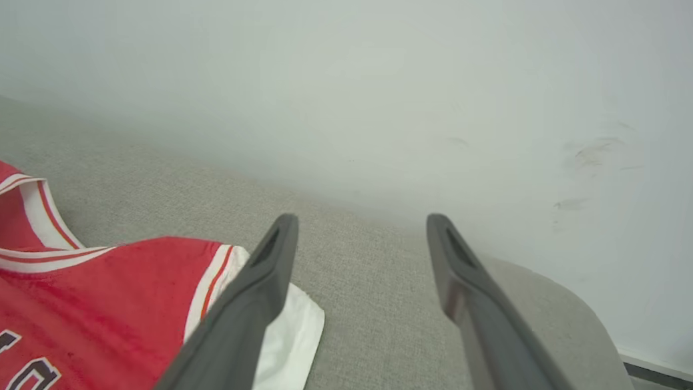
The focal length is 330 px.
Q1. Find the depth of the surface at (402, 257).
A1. 366 millimetres

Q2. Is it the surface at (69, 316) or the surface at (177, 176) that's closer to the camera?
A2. The surface at (69, 316)

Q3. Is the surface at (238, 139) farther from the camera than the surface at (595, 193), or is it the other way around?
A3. The surface at (238, 139)

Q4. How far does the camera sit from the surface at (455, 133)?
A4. 505 millimetres

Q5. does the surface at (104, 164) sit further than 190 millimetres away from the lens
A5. Yes

